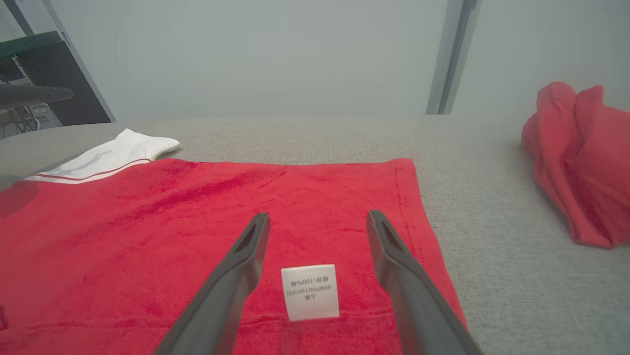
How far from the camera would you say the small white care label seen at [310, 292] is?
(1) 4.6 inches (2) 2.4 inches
1
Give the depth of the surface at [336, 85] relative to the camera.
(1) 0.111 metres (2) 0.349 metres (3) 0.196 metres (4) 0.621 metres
4
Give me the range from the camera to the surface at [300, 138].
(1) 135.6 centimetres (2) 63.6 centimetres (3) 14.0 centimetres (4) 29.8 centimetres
4
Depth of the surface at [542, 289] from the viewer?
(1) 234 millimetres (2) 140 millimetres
2
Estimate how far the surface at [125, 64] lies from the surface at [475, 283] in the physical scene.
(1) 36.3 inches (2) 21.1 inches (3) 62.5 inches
1
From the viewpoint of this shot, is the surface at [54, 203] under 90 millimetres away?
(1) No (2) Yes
1
